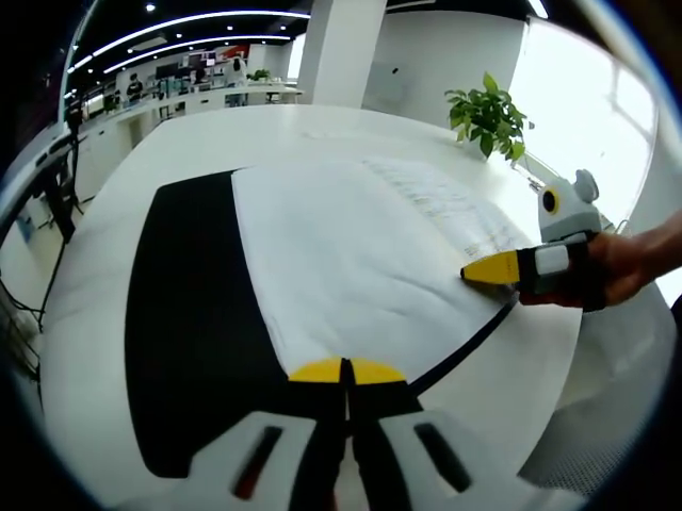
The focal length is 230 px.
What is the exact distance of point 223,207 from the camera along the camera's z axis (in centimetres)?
20.9

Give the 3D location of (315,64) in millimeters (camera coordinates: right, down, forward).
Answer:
(-331, -2295, 1942)

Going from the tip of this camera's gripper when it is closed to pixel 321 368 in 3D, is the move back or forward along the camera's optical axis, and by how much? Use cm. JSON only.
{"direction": "back", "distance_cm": 1.8}

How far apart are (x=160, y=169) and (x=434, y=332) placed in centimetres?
43.3

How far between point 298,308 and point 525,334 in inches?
8.32

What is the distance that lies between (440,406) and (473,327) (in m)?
0.068

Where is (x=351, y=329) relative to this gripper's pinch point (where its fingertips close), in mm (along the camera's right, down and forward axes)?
(1, -12, 21)

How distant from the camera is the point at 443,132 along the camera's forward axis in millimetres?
1056

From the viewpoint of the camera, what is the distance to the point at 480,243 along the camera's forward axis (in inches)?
8.99

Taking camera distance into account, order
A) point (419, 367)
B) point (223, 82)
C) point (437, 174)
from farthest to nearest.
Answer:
point (223, 82)
point (437, 174)
point (419, 367)

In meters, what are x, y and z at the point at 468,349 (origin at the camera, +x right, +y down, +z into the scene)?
(0.094, 0.070, 0.139)

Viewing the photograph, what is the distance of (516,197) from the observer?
48.0 cm

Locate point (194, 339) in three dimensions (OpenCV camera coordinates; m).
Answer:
(-0.093, 0.052, 0.111)

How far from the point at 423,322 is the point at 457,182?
13.46 inches

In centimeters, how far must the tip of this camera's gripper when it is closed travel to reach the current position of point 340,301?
4.5

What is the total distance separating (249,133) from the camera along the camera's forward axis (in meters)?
0.414

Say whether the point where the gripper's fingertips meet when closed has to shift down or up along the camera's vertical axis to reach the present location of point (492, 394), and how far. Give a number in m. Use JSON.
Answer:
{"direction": "down", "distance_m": 0.042}

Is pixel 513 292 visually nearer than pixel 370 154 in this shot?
Yes

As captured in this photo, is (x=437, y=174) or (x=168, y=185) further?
(x=437, y=174)

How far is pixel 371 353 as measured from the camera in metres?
0.126

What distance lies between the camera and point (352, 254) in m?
0.184

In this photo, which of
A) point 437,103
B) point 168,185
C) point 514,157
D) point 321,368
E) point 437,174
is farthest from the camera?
point 437,103

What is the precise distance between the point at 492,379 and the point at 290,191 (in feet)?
0.883

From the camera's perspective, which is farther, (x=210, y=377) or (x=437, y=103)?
(x=437, y=103)

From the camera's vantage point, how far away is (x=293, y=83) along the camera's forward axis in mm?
4030

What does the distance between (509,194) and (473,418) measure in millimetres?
593

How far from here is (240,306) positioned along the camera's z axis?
0.136 metres
